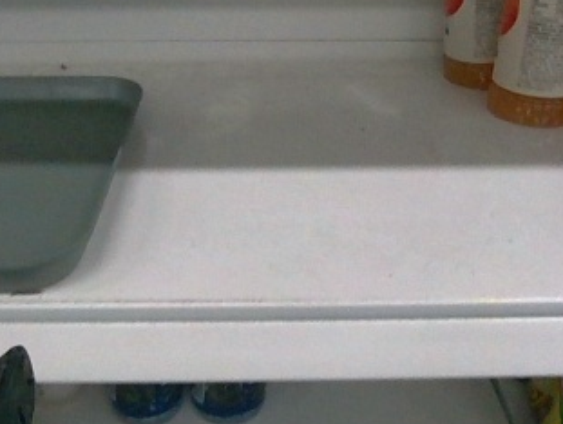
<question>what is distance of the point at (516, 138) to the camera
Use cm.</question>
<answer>roughly 51.1 centimetres</answer>
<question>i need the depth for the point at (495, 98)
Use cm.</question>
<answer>roughly 54.0 centimetres</answer>
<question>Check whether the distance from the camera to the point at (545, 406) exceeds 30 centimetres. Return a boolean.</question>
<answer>true</answer>
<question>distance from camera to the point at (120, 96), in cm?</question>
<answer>roughly 54.2 centimetres</answer>
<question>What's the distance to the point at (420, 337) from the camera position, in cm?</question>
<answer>roughly 34.2 centimetres</answer>
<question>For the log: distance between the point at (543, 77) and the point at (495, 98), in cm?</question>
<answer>roughly 4.4 centimetres</answer>
